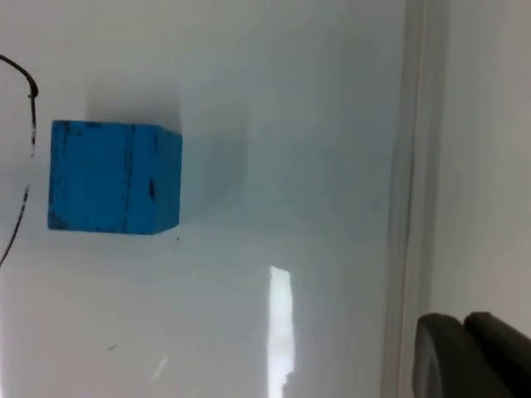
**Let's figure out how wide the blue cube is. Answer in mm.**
65 millimeters

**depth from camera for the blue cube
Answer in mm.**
231 millimeters

